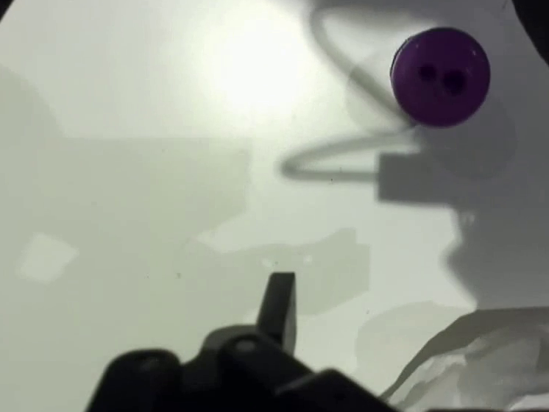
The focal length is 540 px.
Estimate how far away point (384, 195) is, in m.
0.330
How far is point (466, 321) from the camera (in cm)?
35.3
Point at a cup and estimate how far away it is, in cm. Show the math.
Location: (439, 77)
Edge pixels: (394, 97), (486, 58)
Size in pixels = sqrt((486 - 394)^2 + (97 - 58)^2) = 100 px
Physical size ≈ 4.5 cm
Depth = focal length * physical size / size in pixels = 540 * 4.5 / 100 = 24.3 cm
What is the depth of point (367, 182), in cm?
32.8
